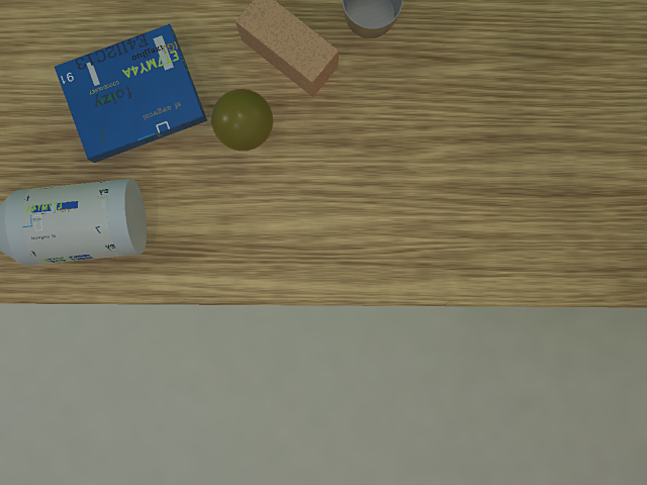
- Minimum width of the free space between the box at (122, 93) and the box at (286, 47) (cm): 5.8
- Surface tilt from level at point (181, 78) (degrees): 0
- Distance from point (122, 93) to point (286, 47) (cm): 16.1
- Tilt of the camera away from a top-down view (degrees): 3
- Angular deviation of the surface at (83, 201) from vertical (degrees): 66
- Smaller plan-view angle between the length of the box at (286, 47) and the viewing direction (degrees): 50
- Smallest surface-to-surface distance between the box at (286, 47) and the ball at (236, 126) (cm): 3.5
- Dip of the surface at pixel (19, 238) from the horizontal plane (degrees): 22
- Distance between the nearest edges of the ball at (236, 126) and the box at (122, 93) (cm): 1.0
